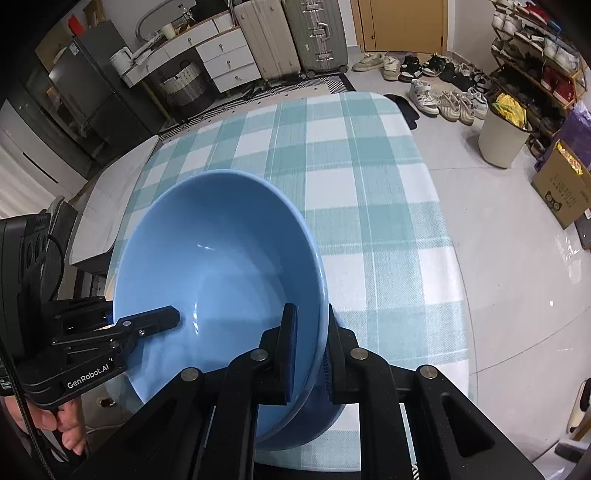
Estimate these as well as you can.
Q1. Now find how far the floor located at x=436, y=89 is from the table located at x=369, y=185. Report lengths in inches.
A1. The 3D distance between the table located at x=369, y=185 and the floor located at x=436, y=89 comes to 47.2 inches.

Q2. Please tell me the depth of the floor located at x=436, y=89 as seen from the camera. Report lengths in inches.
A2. The floor located at x=436, y=89 sits 34.3 inches from the camera.

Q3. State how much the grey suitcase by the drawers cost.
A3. The photo can't show what the suitcase cost.

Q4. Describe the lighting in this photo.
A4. Bright and fairly even

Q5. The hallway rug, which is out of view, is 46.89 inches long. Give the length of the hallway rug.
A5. 46.89 inches

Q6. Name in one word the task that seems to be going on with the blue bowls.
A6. Stacking

